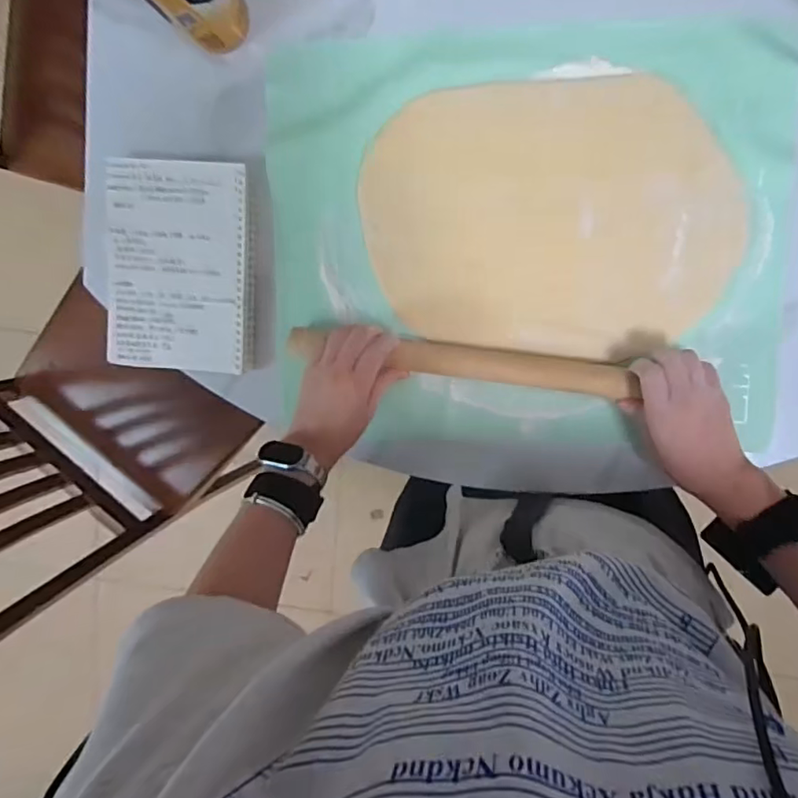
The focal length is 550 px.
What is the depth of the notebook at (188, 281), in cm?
53.0
